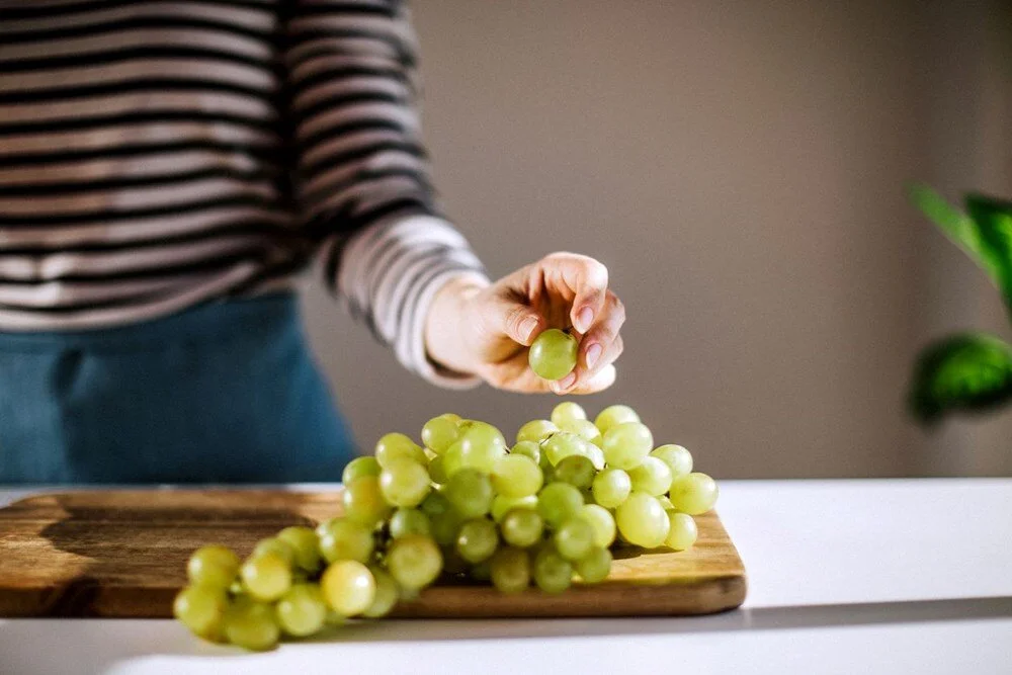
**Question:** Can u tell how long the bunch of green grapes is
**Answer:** ~24.0 centimeters

